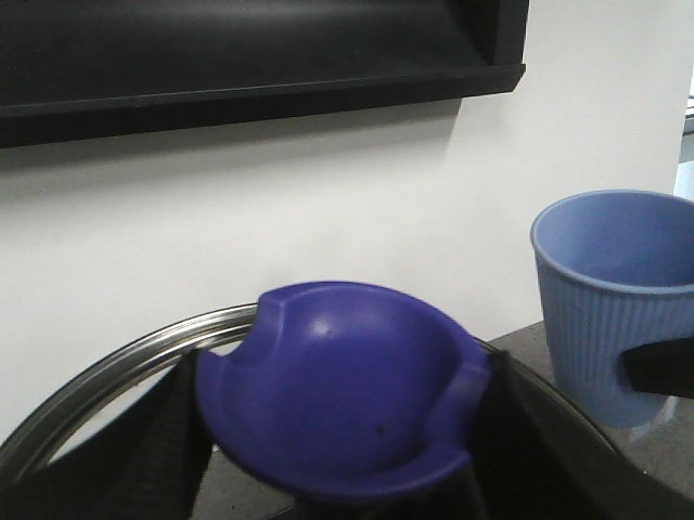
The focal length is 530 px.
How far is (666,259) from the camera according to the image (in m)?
0.273

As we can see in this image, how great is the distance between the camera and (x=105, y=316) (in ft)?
1.327

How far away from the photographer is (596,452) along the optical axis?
7.9 cm

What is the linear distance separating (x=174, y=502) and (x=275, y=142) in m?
0.363

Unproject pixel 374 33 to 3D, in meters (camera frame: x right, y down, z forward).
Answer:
(0.020, -0.154, 0.402)

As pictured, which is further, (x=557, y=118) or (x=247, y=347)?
(x=557, y=118)

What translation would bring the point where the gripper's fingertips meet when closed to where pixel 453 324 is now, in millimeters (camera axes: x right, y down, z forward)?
(26, -12, 15)

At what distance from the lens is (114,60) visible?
1.030 feet

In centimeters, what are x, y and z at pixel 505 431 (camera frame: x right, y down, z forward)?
(2.8, 3.4, 9.4)

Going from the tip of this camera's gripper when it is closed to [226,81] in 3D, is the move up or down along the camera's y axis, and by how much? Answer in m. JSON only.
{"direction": "up", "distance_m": 0.134}

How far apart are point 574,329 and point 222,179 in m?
0.275

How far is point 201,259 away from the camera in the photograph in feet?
1.406

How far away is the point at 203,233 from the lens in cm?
42.3

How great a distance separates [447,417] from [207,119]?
0.276 meters

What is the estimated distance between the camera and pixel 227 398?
0.105 metres

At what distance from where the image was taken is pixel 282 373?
122 millimetres

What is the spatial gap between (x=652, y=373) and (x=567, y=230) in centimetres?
7.9

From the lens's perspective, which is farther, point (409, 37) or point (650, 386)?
point (409, 37)

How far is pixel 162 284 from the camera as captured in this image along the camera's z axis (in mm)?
419

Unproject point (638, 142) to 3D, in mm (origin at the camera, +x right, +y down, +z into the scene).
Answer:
(360, -119, 669)

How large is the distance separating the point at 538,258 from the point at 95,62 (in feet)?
0.875

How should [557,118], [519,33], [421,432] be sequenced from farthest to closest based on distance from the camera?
[557,118]
[519,33]
[421,432]

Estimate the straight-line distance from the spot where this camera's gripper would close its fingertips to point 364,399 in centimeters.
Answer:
0.7

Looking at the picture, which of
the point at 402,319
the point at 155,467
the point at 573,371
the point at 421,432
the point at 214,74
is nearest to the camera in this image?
the point at 155,467

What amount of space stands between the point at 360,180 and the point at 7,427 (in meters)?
0.336

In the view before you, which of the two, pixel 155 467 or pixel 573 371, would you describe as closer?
pixel 155 467

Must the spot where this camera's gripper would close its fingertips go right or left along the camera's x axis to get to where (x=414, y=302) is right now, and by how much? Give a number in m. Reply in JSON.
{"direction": "right", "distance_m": 0.018}
